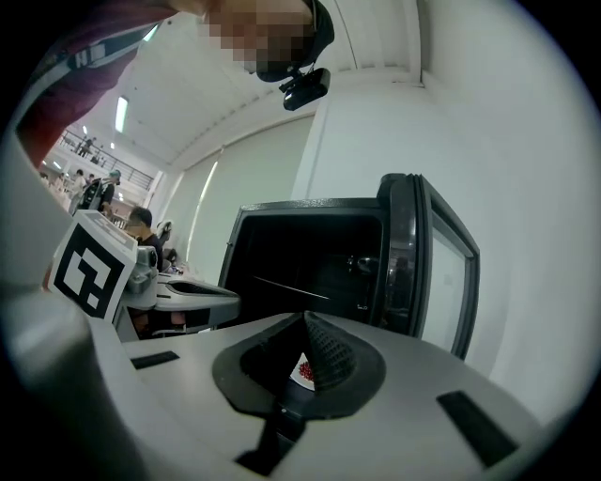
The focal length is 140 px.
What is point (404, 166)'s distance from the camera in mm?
646

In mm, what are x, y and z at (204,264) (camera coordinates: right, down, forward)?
(-1124, 269, 1402)

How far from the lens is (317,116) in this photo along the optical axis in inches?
43.77

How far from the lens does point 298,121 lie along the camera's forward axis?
4.815 ft

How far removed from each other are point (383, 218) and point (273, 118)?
90.79 inches

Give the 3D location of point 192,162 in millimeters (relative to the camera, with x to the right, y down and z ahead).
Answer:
(-2591, -1803, 2547)

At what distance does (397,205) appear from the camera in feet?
0.547

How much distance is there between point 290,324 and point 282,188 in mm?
1237

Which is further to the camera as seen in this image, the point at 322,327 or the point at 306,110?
the point at 306,110

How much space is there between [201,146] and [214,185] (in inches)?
56.95

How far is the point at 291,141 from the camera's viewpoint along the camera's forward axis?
1.362 m

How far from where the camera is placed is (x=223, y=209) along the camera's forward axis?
1492 millimetres

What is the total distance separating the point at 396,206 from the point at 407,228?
35 mm

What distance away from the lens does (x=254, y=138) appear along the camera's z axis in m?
1.706

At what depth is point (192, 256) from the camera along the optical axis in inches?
61.54

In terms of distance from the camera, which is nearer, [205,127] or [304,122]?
[304,122]

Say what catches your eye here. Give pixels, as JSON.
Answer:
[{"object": "fridge", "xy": [300, 254]}, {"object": "white plate", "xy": [306, 369]}]

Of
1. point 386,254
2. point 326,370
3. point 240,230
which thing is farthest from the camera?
point 240,230
